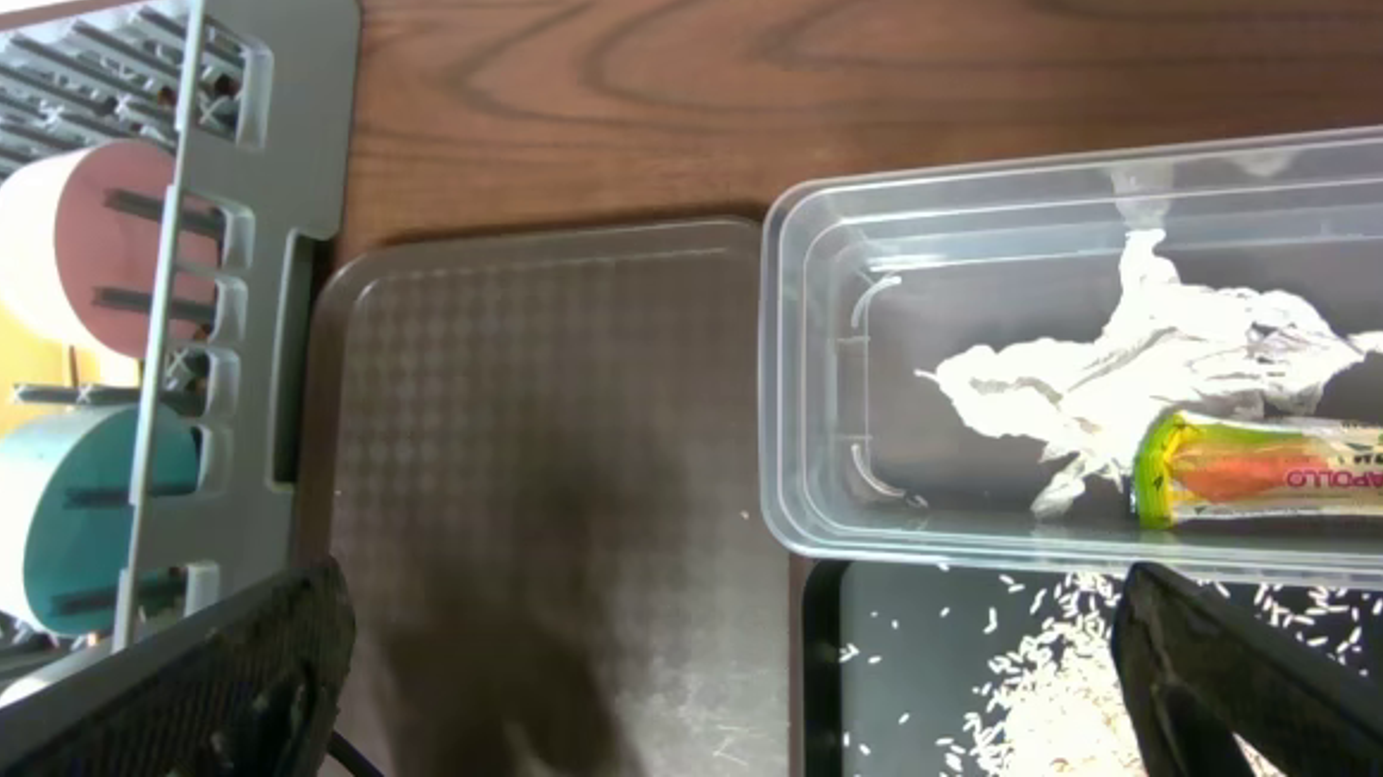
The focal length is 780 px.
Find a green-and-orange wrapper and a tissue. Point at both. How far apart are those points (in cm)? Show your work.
Green-and-orange wrapper: at (1224, 468), depth ≈ 28.6 cm
Tissue: at (1219, 351), depth ≈ 29.5 cm
Difference in the image plane ≈ 4.4 cm
Depth difference = 29.5 - 28.6 = 0.9 cm
Straight-line distance = √(difference in the image plane² + depth difference²) = √(4.4² + 0.9²) = 4.5 cm
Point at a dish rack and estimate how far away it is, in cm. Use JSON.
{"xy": [208, 70], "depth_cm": 41.2}
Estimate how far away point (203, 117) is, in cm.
41.0
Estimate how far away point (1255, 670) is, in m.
0.07
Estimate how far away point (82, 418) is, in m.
0.38
